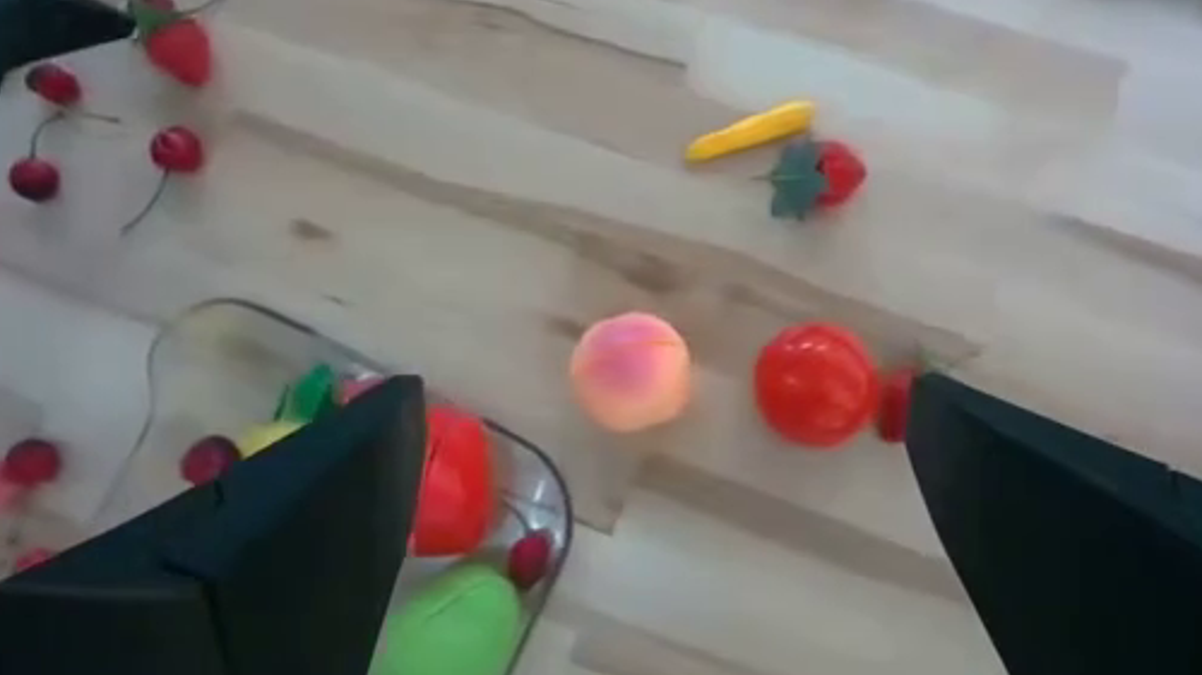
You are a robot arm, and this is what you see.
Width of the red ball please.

5.1 centimeters

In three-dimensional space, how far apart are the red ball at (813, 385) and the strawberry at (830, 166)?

10.1 centimeters

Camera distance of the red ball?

33.3 centimeters

